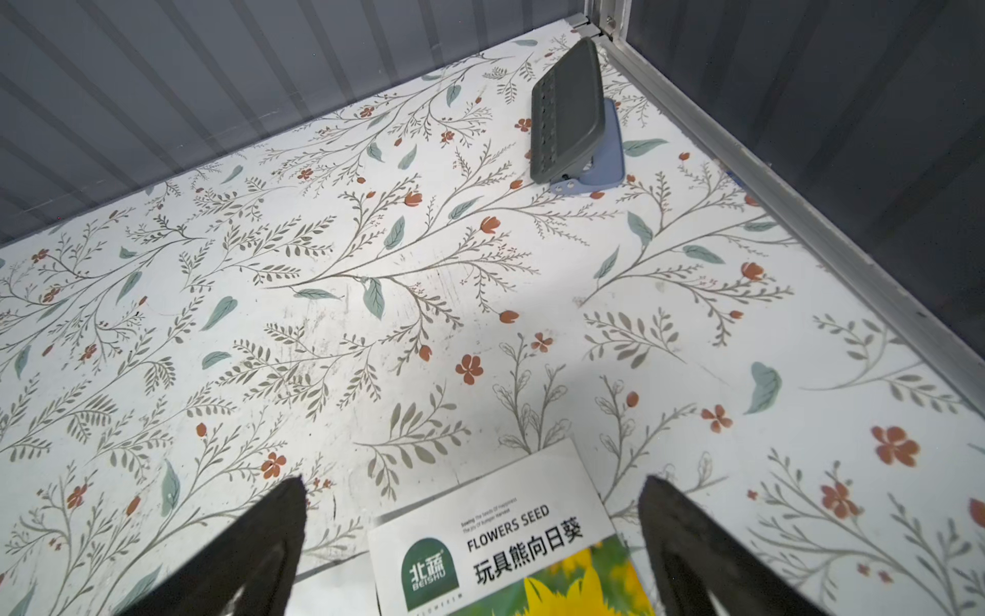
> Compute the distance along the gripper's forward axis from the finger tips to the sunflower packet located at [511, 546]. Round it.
3 cm forward.
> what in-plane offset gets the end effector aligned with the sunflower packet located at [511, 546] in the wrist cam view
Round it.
The offset is 2 cm right and 8 cm down.
